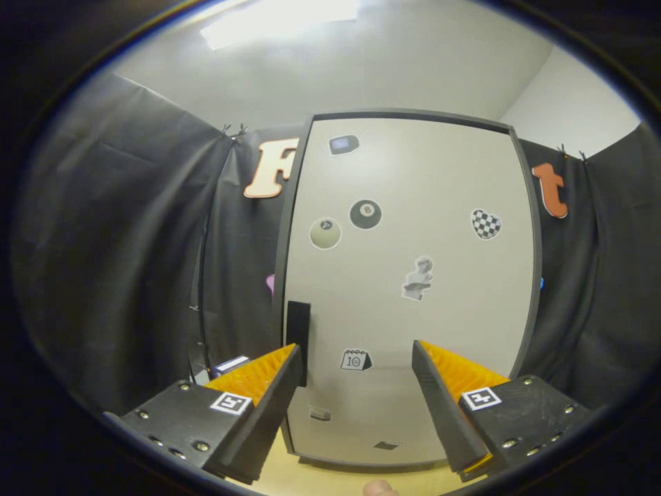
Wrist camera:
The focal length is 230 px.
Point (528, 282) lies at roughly 21.0 centimetres from the camera.
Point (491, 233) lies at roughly 23.5 centimetres from the camera.
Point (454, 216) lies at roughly 25.3 centimetres from the camera.
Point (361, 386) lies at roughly 25.0 centimetres from the camera.
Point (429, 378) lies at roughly 9.4 centimetres from the camera.
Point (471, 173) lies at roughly 25.4 centimetres from the camera.
